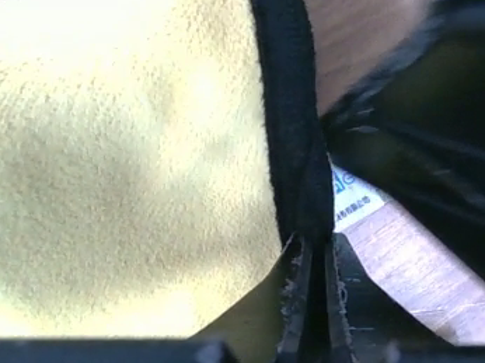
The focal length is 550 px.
Please say distance from gripper finger tip until the yellow towel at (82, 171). Reply in plain English.
Answer: It measures 0.067 m.
The black hem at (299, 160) sideways from the fingers: how far? Reply in plain English.
Answer: 0.005 m to the left.
What's the approach distance from the fingertips to the small white label? Reply in plain English.
Answer: Still 0.026 m.
My fingers vs the small white label: how far apart, left to right? Reply in plain English.
Answer: Just about 0.013 m to the right.
how far forward must the claw go to be level with the black hem
Reply in plain English.
Answer: 0.017 m from the fingertips.
